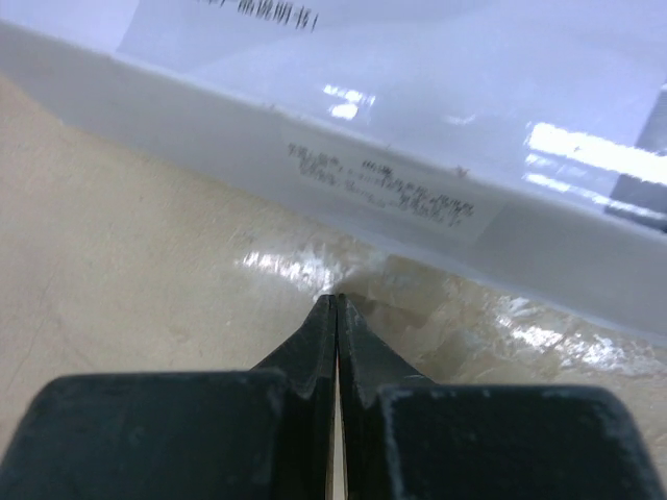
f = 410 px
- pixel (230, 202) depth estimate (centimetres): 15.6
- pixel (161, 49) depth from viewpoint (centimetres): 9.0
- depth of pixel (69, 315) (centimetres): 18.4
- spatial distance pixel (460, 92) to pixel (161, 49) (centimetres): 6.5
